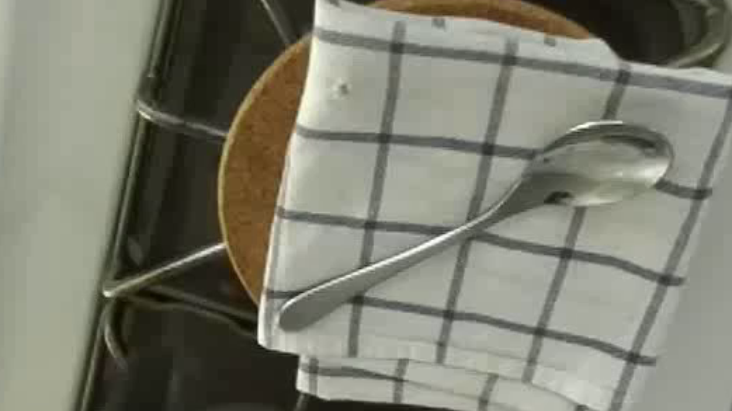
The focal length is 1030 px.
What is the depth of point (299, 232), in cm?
41.5
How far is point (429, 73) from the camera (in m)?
0.36
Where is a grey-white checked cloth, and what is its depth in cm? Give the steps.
Location: (516, 330)
Opposite edges: (282, 188), (689, 258)
Size in pixels = √((689 - 282)² + (258 - 188)²) = 413 px
Real size ≈ 15.5 cm
Distance from the camera = focal length · real size / size in pixels = 1030 · 15.5 / 413 = 38.7 cm
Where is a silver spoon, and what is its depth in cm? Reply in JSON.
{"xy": [604, 162], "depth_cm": 35.6}
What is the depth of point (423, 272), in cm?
41.4
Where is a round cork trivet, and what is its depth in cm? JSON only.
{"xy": [260, 129], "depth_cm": 40.7}
